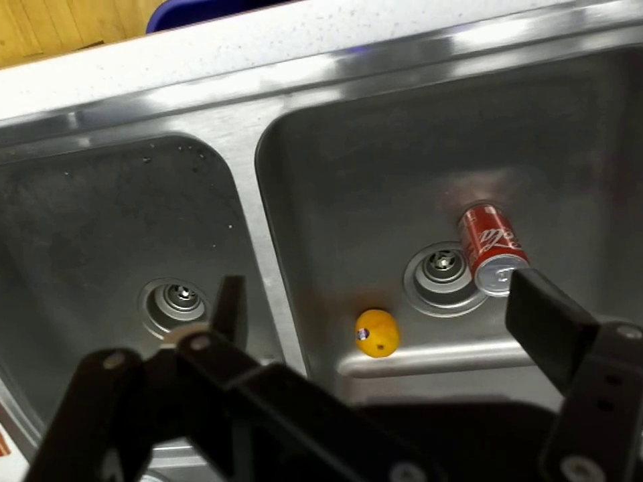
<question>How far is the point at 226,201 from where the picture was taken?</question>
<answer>Around 23.3 inches</answer>
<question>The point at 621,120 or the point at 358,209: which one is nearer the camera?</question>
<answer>The point at 621,120</answer>
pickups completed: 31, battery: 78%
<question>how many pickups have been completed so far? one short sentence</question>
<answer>31 pickups have been completed.</answer>
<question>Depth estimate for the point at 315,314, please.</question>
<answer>Around 24.8 inches</answer>
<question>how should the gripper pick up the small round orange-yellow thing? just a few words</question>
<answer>gently, around its sides</answer>
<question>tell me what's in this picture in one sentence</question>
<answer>a robot gripper is over a double stainless steel sink, with a red soda can and a small orange-yellow fruit in the right basin.</answer>
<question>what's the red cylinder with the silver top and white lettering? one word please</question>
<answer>can</answer>
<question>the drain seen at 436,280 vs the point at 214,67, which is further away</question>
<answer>The drain seen at 436,280</answer>
